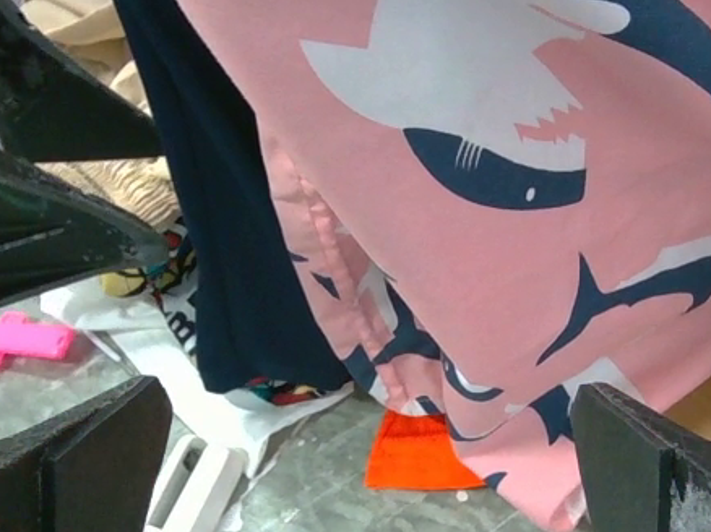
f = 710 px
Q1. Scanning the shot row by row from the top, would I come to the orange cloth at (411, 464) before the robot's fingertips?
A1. no

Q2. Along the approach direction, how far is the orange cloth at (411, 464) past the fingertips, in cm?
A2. 11.8 cm

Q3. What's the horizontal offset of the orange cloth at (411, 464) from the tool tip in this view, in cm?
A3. right by 1.3 cm

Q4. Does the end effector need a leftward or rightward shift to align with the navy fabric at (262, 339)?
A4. left

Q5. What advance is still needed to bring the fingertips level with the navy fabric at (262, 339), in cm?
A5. 16.1 cm

